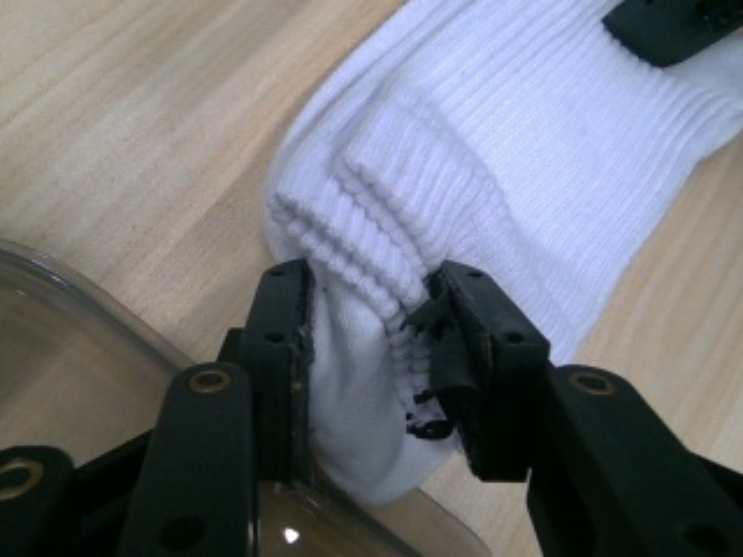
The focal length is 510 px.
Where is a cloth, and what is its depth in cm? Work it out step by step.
Location: (495, 145)
Endpoints: (332, 74), (606, 296)
Size in pixels = sqrt((606 - 332)^2 + (296 - 74)^2) = 353 px
Physical size: about 8.5 cm
Depth = focal length * physical size / size in pixels = 510 * 8.5 / 353 = 12.3 cm
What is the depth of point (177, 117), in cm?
11.6
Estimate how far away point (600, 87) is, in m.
0.135
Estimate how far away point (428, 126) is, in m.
0.105
